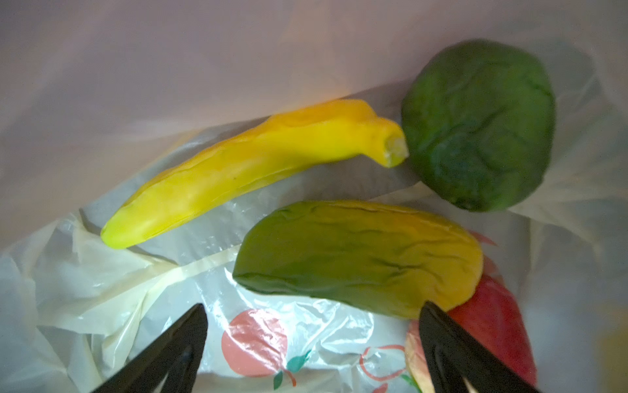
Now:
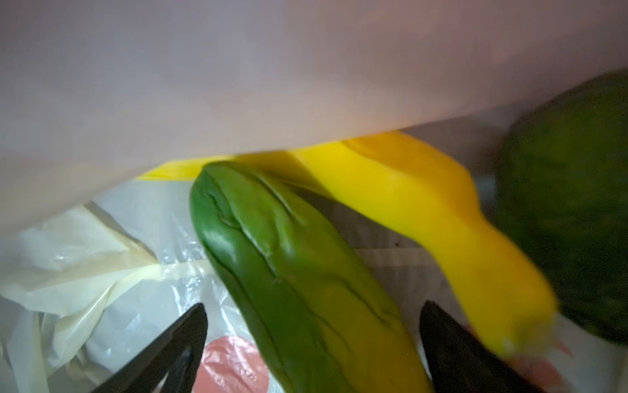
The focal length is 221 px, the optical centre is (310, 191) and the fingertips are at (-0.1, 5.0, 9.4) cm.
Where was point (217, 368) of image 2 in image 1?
[243, 338]
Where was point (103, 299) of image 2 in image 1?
[138, 311]
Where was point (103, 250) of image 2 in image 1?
[131, 270]
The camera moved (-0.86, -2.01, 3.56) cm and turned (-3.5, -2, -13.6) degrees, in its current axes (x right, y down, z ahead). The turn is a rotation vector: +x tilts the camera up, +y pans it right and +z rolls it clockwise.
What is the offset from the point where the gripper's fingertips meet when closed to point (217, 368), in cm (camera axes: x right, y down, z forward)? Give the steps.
In image 1: (243, 338)
Lens distortion: small
With the camera's turn undone = (243, 338) rotated by (3.5, 2, 13.6) degrees = (224, 300)
Parallax in y = 300 - 368 = -68 px
Pixels from centre = 300 - 191 = 109 px
Depth = (focal length * move down - pixels from centre * move ahead) / parallax = (221 * (-2.01) - 109 * 3.56) / (-68) = (-444.21 - 388.04) / (-68) = -832.25 / (-68) = 12.2 cm
Right of the camera ~ -5.1 cm
Down from the camera ~ 9.2 cm
From the fingertips = (right, down, depth) - fingertips = (-5.1, 9.2, 12.2) - (-0.1, 5.0, 9.4) = (-5.0, 4.2, 2.8) cm
Between the fingers? no
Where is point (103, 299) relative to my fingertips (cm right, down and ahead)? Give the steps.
In image 1: (138, 311)
Lens distortion: small
With the camera's turn undone = (138, 311) rotated by (3.5, 2, 13.6) degrees = (134, 251)
Parallax in y = 251 - 299 = -48 px
Pixels from centre = 251 - 191 = 60 px
Depth = (focal length * move down - pixels from centre * move ahead) / parallax = (221 * (-2.01) - 60 * 3.56) / (-48) = (-444.21 - 213.6) / (-48) = -657.81 / (-48) = 13.7 cm
Right of the camera ~ -12.9 cm
Down from the camera ~ 6.3 cm
From the fingertips = (right, down, depth) - fingertips = (-12.9, 6.3, 13.7) - (-0.1, 5.0, 9.4) = (-12.8, 1.3, 4.3) cm
Between the fingers? no
